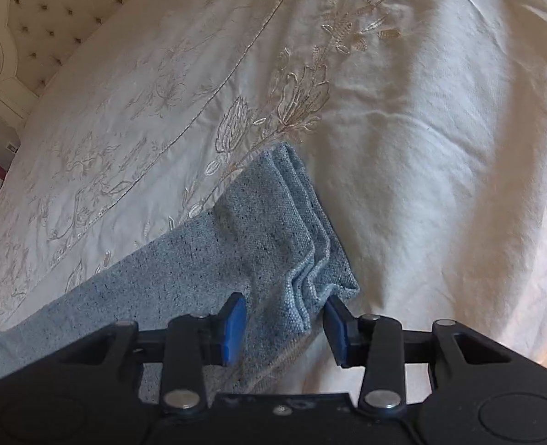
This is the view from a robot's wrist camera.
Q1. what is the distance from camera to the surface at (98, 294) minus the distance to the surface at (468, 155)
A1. Depth difference is 108 millimetres.

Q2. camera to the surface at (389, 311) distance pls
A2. That's 191 millimetres.

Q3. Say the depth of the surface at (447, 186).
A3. It's about 183 millimetres away.

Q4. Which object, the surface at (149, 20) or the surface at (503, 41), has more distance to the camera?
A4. The surface at (149, 20) is deeper.

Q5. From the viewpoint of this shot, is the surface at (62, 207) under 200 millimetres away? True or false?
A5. False.

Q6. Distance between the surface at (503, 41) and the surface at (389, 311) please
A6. Around 190 millimetres, point to point.

